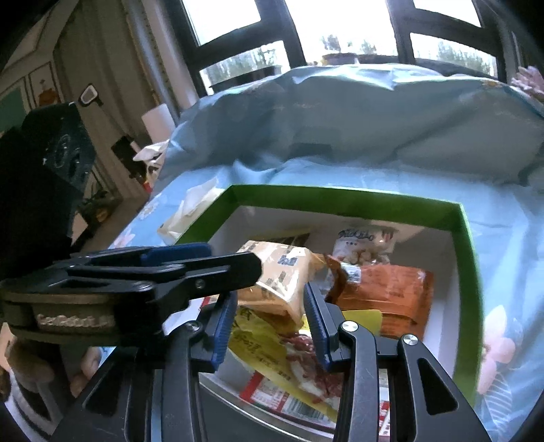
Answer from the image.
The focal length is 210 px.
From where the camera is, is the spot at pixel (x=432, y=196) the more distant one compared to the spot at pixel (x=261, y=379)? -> Yes
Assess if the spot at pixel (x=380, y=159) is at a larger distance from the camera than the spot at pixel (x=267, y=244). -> Yes
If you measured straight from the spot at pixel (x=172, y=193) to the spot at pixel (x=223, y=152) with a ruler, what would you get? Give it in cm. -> 18.3 cm
